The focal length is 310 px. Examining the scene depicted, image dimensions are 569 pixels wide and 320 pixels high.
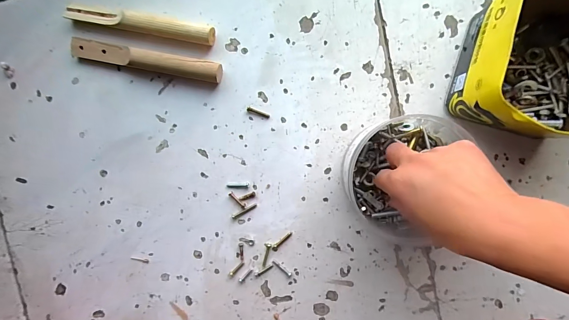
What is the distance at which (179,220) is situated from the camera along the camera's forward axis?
37.7 cm

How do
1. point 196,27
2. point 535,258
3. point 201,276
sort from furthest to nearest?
point 201,276
point 196,27
point 535,258

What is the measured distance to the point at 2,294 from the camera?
0.407 meters

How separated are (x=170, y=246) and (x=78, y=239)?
117 mm

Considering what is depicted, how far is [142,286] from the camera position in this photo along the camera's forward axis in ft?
1.280

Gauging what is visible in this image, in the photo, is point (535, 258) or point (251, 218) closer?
point (535, 258)

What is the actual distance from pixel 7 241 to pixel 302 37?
1.469 feet

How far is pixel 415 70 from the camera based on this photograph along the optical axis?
0.343m

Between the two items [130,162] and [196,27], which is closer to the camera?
[196,27]

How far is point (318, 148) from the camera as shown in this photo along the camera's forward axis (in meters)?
0.357

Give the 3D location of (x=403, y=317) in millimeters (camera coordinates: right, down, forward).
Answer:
(137, 181, 361)

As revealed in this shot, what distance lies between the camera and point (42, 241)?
1.294 feet

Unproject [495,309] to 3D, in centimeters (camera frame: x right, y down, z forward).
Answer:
(23.7, 16.8, 35.3)

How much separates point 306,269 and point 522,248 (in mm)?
222

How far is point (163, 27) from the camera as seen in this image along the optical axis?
13.42 inches

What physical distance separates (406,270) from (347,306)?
0.262 ft

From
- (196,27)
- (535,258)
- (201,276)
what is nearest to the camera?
(535,258)

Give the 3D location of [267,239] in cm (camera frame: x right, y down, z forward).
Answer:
(-2.0, 9.4, 37.0)

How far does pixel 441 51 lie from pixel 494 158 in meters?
0.129

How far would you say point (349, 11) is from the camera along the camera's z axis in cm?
34.5

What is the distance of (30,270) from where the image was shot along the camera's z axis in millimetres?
400

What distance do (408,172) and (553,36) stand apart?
0.734ft

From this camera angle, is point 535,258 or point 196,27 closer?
point 535,258
